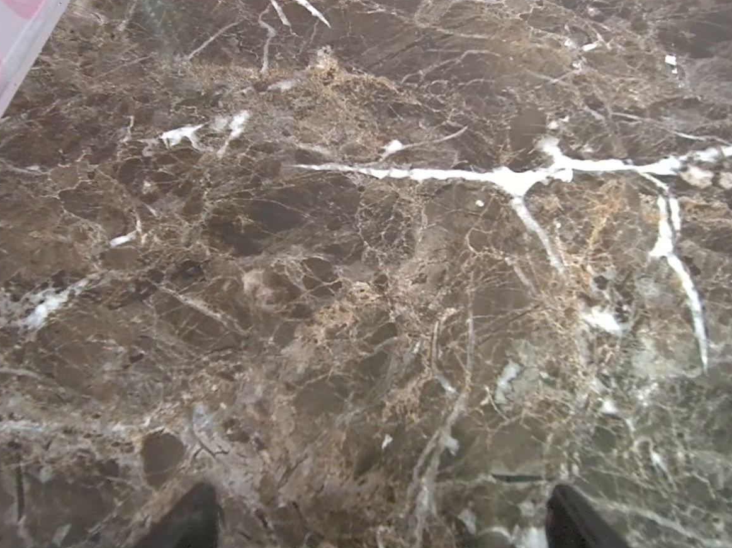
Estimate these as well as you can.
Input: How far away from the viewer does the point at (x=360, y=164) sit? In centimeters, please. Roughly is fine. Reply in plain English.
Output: The range from the camera to the point at (x=360, y=164) is 20 cm.
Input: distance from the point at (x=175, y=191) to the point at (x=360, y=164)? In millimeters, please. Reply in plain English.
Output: In the real scene, the point at (x=175, y=191) and the point at (x=360, y=164) are separated by 86 mm, point to point.
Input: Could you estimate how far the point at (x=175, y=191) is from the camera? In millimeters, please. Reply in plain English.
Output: The camera is separated from the point at (x=175, y=191) by 196 mm.
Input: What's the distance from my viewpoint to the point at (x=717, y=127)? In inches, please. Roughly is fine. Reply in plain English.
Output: The range from the camera to the point at (x=717, y=127) is 8 in.
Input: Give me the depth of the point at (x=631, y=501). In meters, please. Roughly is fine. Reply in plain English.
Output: Measured from the camera, the point at (x=631, y=501) is 0.14 m away.
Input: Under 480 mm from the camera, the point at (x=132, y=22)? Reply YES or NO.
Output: YES
